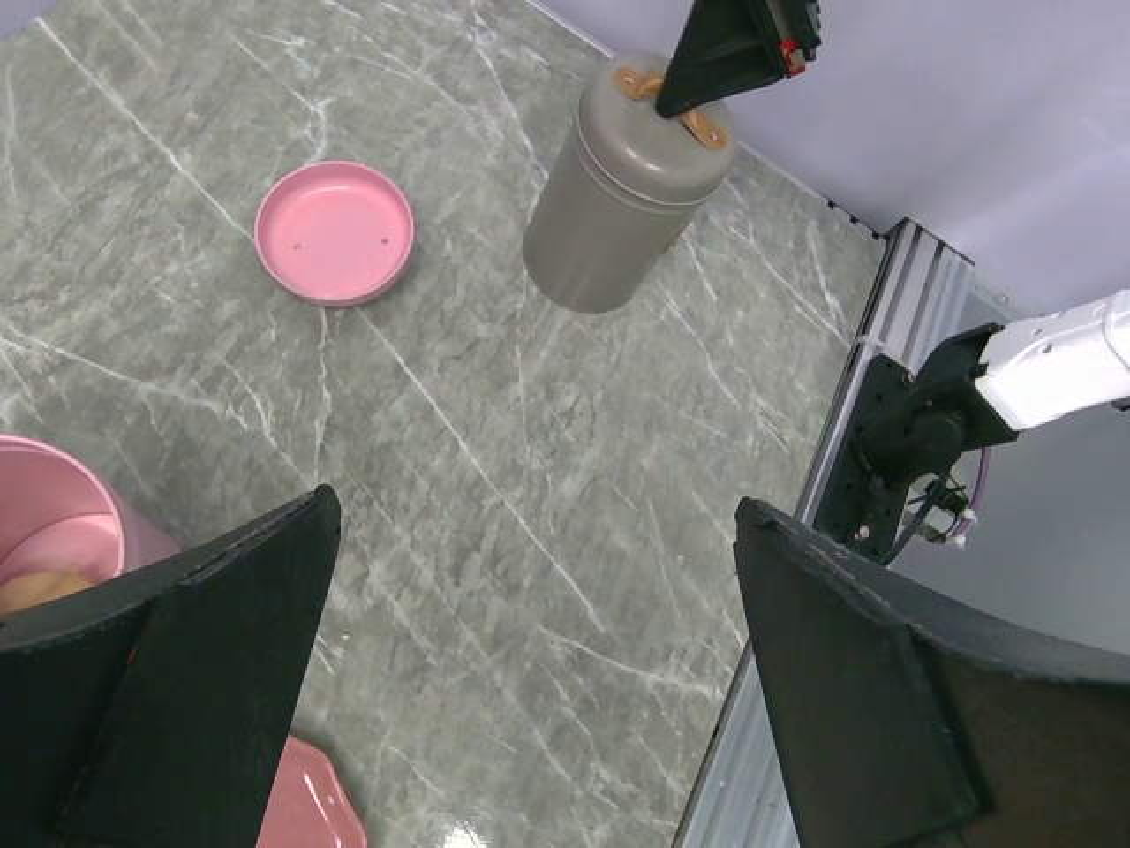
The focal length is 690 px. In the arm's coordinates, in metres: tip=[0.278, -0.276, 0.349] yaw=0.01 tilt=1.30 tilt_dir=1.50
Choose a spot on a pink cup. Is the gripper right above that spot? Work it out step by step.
Pink cup: at (64, 522)
Going straight down, the gripper lands at: (404, 652)
Offset right in the image ≈ -0.205 m
Offset up in the image ≈ 0.063 m
Image right, in the arm's axes = (cos(yaw), sin(yaw)) = (cos(0.01), sin(0.01)) = (1.000, 0.010)
Image up, in the arm's axes = (-sin(yaw), cos(yaw)) = (-0.010, 1.000)
Move = offset right * image right + offset up * image up = -0.205 * (1.000, 0.010) + 0.063 * (-0.010, 1.000) = (-0.206, 0.061) m
New position = tip + move = (0.278, -0.276) + (-0.206, 0.061) = (0.072, -0.215) m
Distance to move = sqrt((-0.206)^2 + 0.061^2) = 0.215 m
Lined up (within 0.02 m)? 0.215 >= 0.02, so no
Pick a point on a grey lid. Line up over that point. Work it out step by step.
Grey lid: at (648, 154)
Going straight down, the gripper lands at: (404, 652)
Offset right in the image ≈ 0.108 m
Offset up in the image ≈ 0.288 m
Image right, in the arm's axes = (cos(yaw), sin(yaw)) = (cos(0.01), sin(0.01)) = (1.000, 0.010)
Image up, in the arm's axes = (-sin(yaw), cos(yaw)) = (-0.010, 1.000)
Move = offset right * image right + offset up * image up = 0.108 * (1.000, 0.010) + 0.288 * (-0.010, 1.000) = (0.105, 0.289) m
New position = tip + move = (0.278, -0.276) + (0.105, 0.289) = (0.383, 0.013) m
Distance to move = sqrt(0.105^2 + 0.289^2) = 0.307 m
Lined up before moving (within 0.02 m)? 0.307 >= 0.02, so no
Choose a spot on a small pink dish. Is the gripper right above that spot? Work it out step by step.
Small pink dish: at (336, 228)
Going straight down, the gripper lands at: (404, 652)
Offset right in the image ≈ -0.083 m
Offset up in the image ≈ 0.301 m
Image right, in the arm's axes = (cos(yaw), sin(yaw)) = (cos(0.01), sin(0.01)) = (1.000, 0.010)
Image up, in the arm's axes = (-sin(yaw), cos(yaw)) = (-0.010, 1.000)
Move = offset right * image right + offset up * image up = -0.083 * (1.000, 0.010) + 0.301 * (-0.010, 1.000) = (-0.086, 0.300) m
New position = tip + move = (0.278, -0.276) + (-0.086, 0.300) = (0.192, 0.024) m
Distance to move = sqrt((-0.086)^2 + 0.300^2) = 0.312 m
Lined up (within 0.02 m)? 0.312 >= 0.02, so no
